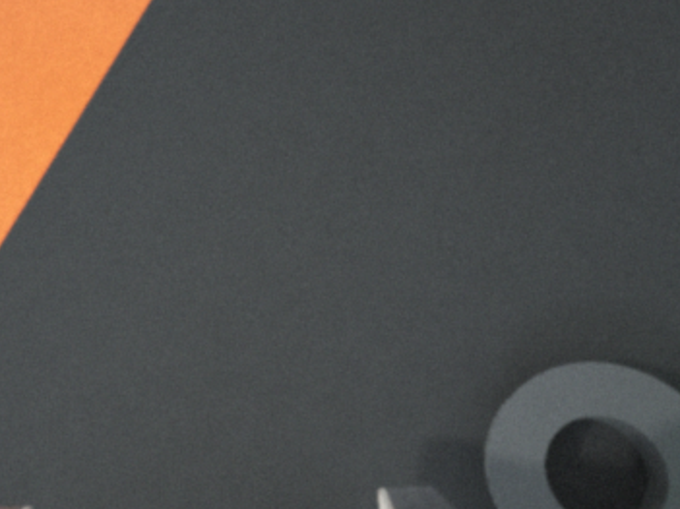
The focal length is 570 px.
From where the camera sits, does the spot at x=132, y=202 lie nearer than the spot at x=361, y=465?
Answer: No.
How far does the camera sit from the spot at x=74, y=163, in centimetres? Digits only.
Answer: 26.8
camera to the spot at x=248, y=428 distance pls
I need it in centimetres. Digits only.
Answer: 21.4
How far off is the spot at x=359, y=12 from whoever took this picture, in centimetres? Digits only.
Answer: 26.5
farther from camera: the spot at x=177, y=0 or the spot at x=101, y=254?
Answer: spot at x=177, y=0
Quick check: how far is the spot at x=359, y=12 from the spot at x=132, y=202, in centimetres? Digits only.
Answer: 13.5
